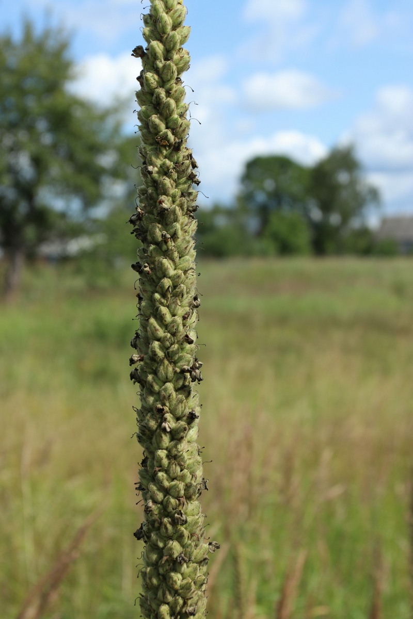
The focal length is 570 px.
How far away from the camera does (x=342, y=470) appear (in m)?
6.40

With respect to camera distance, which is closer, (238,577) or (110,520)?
(238,577)

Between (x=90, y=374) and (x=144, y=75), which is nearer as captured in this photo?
(x=144, y=75)

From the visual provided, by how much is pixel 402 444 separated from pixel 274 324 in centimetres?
1342

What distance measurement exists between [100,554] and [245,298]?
23.7 metres

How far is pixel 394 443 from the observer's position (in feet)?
19.9

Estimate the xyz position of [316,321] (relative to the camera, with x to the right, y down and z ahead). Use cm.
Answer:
(396, 44, 2033)

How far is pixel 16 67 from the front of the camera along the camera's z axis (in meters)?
25.4

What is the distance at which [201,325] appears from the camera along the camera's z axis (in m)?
20.2

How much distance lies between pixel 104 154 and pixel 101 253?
15.7 ft

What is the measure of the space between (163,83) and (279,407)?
852 centimetres

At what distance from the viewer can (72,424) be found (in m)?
7.57

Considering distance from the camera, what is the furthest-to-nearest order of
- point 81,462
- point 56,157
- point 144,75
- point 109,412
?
point 56,157 → point 109,412 → point 81,462 → point 144,75

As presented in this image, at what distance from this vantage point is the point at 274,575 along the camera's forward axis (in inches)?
157

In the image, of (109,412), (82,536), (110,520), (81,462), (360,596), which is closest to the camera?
(82,536)

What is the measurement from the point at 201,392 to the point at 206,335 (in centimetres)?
800

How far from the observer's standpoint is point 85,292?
2777cm

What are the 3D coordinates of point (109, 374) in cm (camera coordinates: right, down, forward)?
(-201, 134, 1171)

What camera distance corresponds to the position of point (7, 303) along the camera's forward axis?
2509 centimetres

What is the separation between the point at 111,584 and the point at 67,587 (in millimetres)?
315

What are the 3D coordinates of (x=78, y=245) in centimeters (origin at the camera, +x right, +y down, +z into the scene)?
(-631, -315, 2798)

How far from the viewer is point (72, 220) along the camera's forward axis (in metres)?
27.3

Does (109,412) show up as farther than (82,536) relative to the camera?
Yes
